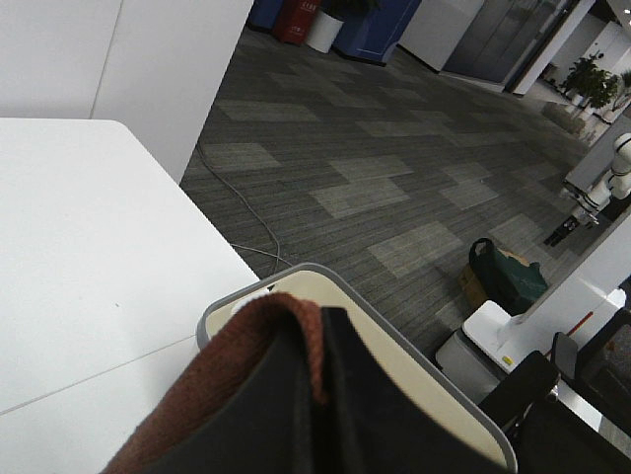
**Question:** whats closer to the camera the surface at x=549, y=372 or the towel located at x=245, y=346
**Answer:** the towel located at x=245, y=346

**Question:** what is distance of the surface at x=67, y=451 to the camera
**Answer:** 556 millimetres

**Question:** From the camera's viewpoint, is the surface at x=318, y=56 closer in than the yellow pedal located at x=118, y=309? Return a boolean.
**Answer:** This photo doesn't show any yellow pedal.

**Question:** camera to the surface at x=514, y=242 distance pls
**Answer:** 3850 millimetres

